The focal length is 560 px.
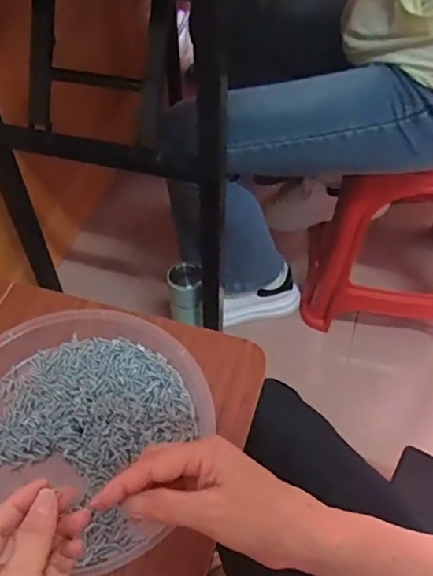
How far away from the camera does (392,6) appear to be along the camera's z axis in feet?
2.626

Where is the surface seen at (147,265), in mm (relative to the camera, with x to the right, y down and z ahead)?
(-164, -52, 1301)

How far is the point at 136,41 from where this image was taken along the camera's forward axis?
102.4 cm

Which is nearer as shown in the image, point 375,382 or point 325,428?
point 325,428

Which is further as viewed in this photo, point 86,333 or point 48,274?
point 48,274

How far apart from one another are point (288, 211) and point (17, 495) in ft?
3.067

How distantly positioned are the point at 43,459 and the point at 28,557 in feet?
0.546

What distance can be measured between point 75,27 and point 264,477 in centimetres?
97.4

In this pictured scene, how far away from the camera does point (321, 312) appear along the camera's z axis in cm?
119.9

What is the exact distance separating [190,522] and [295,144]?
607 mm

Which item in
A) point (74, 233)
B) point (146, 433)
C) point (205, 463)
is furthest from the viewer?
point (74, 233)

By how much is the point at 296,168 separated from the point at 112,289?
52.8cm

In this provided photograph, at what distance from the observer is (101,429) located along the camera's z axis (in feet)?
1.515

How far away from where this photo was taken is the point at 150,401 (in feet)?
1.597

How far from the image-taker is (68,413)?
0.470 m

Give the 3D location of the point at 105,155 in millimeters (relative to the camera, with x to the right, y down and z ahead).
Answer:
(-158, -185, 783)

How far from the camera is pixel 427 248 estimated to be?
1.364 m

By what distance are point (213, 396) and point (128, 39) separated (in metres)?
0.794

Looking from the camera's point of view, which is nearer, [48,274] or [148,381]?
[148,381]

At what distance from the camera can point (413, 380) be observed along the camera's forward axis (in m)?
1.151

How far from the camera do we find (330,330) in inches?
47.19

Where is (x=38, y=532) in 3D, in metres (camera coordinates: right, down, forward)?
(-0.105, 0.144, 0.312)

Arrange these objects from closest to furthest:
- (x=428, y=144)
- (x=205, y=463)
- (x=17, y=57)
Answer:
(x=205, y=463)
(x=428, y=144)
(x=17, y=57)
